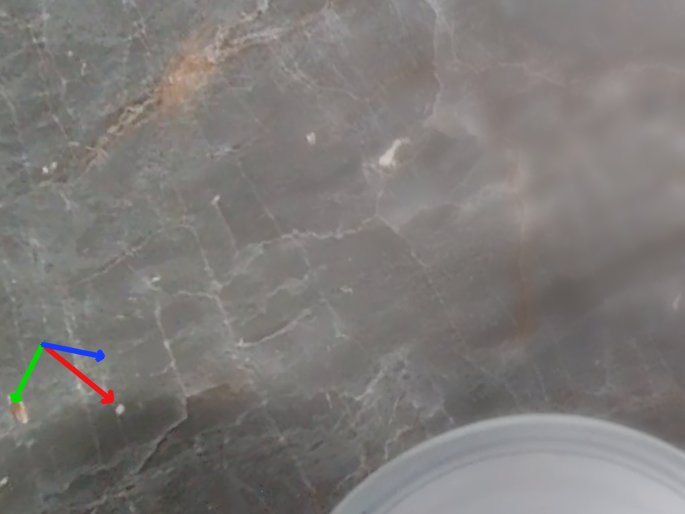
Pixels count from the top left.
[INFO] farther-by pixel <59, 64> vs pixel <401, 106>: 3.3cm.
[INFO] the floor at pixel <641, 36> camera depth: 15.3cm.
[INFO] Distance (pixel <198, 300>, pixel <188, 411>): 2.4cm.
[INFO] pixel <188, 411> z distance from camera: 17.1cm.
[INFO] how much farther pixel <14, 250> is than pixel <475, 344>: 4.3cm.
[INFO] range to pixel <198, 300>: 17.6cm.
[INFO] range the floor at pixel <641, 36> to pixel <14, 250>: 15.5cm.
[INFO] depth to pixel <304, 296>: 16.7cm.
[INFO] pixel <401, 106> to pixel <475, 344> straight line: 5.6cm.
